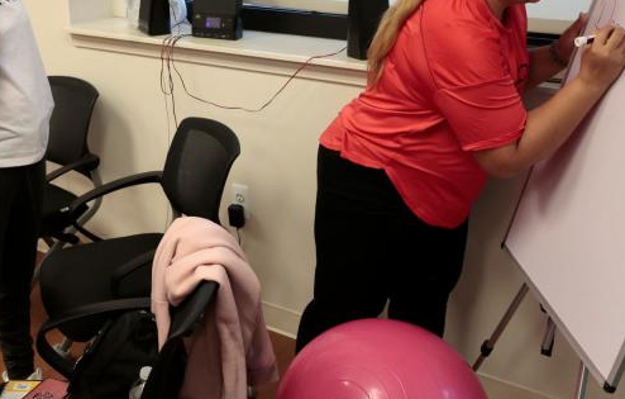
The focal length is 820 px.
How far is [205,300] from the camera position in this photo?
57.2 inches

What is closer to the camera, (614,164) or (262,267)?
(614,164)

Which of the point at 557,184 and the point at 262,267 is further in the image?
the point at 262,267

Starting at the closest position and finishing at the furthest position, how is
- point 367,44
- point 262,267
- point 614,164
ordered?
point 614,164, point 367,44, point 262,267

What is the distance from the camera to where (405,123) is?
191cm

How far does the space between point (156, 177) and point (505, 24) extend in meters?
1.18

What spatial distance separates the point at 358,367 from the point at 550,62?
0.89m

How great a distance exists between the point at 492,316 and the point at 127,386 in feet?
3.88

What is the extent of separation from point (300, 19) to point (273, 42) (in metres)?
0.14

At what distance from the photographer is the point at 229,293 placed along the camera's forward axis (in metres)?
1.54

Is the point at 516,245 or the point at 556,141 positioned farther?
the point at 516,245

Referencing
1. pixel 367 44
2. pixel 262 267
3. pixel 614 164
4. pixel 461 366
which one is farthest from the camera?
pixel 262 267

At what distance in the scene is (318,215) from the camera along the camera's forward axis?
6.93 ft

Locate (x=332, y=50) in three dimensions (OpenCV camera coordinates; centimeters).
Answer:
(6, -46, 255)

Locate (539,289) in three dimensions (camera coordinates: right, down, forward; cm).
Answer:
(49, 20, 185)

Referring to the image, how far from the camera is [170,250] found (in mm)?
1602

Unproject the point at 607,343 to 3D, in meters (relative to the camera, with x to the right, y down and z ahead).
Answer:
(0.53, 0.26, 1.54)

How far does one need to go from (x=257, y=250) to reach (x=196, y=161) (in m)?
0.61

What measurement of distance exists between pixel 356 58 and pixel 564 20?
22.6 inches

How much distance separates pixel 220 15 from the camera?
2683 millimetres

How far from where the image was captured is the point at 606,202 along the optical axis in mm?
1639

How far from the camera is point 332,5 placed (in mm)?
2690

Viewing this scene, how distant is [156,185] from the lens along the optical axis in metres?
3.00
